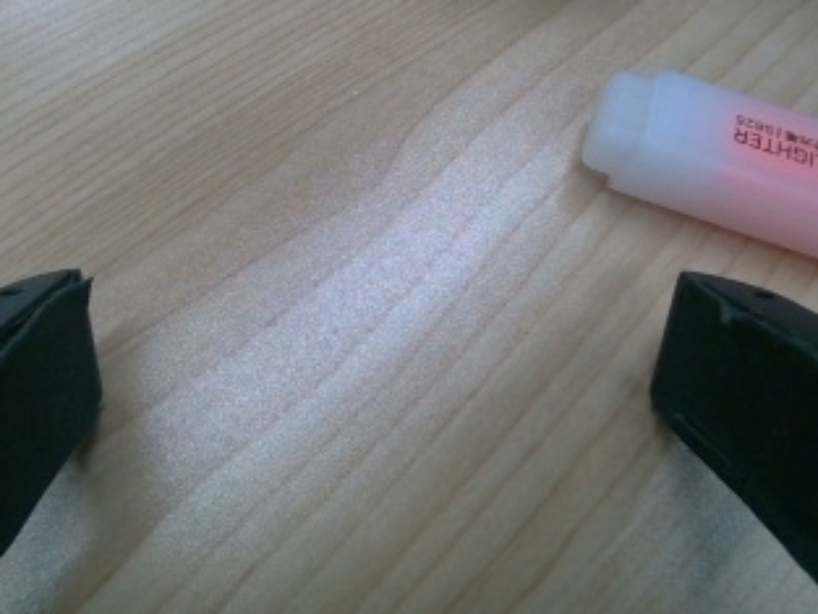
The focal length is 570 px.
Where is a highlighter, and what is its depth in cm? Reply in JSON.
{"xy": [751, 171], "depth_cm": 9.9}
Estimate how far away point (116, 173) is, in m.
0.113
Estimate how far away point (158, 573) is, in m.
0.085
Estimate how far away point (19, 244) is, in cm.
10.6
